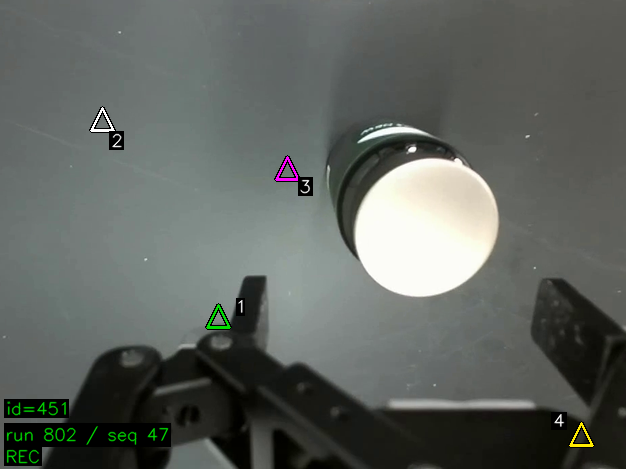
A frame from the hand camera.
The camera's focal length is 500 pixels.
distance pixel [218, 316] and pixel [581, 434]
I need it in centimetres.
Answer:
26.9 cm
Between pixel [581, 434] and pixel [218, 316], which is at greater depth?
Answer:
pixel [218, 316]
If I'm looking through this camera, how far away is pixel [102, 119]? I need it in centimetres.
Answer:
28.4 cm
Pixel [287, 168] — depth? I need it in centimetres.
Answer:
29.6 cm
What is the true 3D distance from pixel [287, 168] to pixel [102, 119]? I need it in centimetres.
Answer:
10.9 cm
